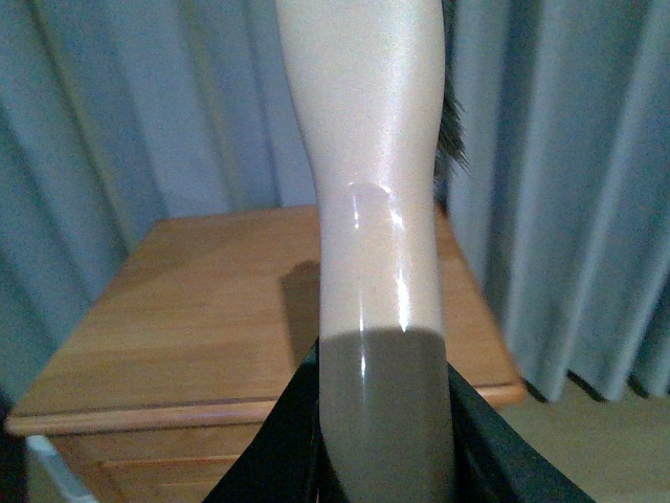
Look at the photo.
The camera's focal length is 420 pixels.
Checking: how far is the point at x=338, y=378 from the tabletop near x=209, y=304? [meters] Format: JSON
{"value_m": 0.476}
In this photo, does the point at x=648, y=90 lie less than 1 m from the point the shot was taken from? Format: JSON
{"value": true}
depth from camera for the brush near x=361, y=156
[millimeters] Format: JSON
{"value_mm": 82}
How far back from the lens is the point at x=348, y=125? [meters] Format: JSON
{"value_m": 0.084}
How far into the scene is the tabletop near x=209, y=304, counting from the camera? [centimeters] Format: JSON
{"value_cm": 52.0}
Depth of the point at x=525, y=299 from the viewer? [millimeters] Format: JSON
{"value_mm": 745}
